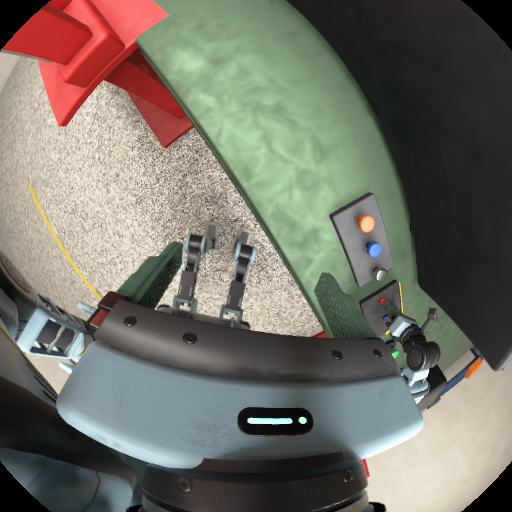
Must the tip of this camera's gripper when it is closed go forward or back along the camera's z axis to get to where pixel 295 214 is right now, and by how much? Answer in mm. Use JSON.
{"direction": "forward", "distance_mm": 263}

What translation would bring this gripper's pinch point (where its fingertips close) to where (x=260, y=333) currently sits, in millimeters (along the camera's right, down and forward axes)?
(4, 16, -89)

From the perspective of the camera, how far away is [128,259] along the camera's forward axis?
1400 millimetres

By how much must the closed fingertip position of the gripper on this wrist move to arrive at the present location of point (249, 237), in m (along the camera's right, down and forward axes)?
(-0.041, -0.134, 1.169)

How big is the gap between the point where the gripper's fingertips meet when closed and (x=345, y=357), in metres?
0.103

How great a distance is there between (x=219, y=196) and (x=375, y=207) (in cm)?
101.8

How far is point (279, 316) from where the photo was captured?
1661 millimetres

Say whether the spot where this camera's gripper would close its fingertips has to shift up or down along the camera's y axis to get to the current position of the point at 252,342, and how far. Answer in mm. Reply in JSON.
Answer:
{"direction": "down", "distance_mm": 18}

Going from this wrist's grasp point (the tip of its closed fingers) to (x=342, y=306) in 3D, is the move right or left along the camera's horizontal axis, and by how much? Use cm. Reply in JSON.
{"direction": "right", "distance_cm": 5.7}

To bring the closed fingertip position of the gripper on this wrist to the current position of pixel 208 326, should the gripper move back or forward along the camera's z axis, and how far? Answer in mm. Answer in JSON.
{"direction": "back", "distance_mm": 91}

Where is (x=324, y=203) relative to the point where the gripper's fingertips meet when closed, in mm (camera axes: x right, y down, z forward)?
(153, -125, 252)

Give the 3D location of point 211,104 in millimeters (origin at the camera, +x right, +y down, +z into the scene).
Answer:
(-90, -305, 310)

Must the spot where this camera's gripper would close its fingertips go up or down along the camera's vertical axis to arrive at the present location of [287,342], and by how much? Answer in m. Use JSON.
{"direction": "down", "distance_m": 0.019}

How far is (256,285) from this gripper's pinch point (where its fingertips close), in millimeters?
1380

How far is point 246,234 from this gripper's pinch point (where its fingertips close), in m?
1.166

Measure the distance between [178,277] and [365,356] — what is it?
61.59 inches

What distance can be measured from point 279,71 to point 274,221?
1.102 feet

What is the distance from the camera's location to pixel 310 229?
430mm

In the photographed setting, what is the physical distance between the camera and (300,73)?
27.9 centimetres

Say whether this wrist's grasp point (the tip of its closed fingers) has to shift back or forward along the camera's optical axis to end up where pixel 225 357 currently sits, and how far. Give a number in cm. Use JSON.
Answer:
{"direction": "back", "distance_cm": 10.1}
